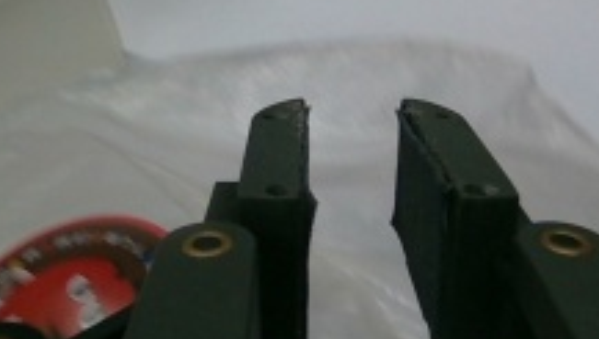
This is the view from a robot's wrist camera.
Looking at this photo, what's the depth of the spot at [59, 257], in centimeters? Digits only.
14.2
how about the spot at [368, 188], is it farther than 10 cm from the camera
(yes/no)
Yes
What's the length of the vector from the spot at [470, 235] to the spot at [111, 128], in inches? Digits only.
9.6
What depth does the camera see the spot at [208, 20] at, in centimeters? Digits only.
34.8
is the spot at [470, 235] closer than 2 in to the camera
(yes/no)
No
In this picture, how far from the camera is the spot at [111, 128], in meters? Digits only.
0.289
